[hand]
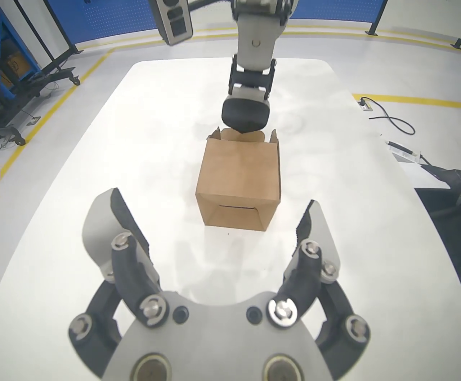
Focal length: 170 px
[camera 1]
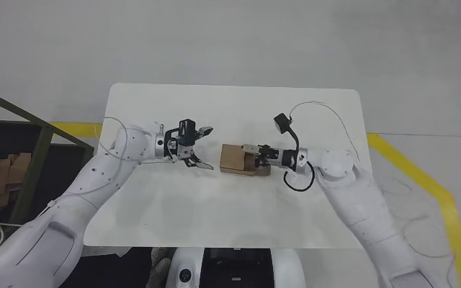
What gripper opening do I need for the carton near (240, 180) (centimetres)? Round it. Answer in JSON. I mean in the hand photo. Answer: {"answer_cm": 8}
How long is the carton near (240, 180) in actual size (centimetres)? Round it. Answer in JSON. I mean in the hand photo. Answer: {"answer_cm": 12}
